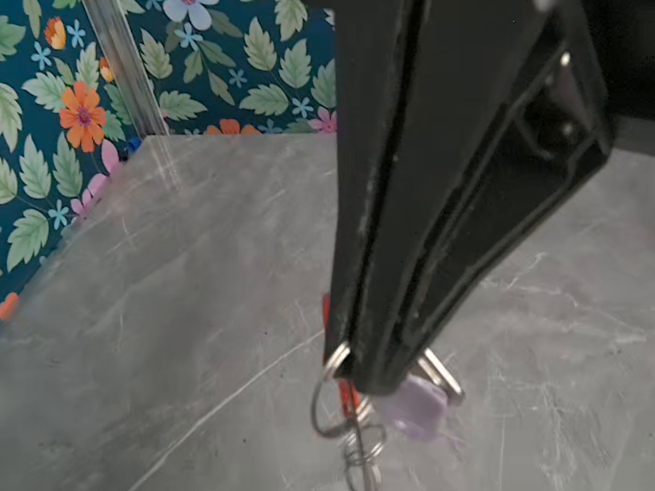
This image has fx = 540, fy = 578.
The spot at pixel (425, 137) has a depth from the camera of 3.8 inches.
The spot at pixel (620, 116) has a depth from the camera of 4.6 inches.
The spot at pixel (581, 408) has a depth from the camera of 16.3 inches.
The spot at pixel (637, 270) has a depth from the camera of 19.5 inches.
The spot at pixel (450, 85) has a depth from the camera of 3.7 inches.
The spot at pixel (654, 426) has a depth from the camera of 15.7 inches.
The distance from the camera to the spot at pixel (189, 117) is 33.4 inches.
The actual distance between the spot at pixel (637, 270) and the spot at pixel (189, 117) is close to 25.7 inches.
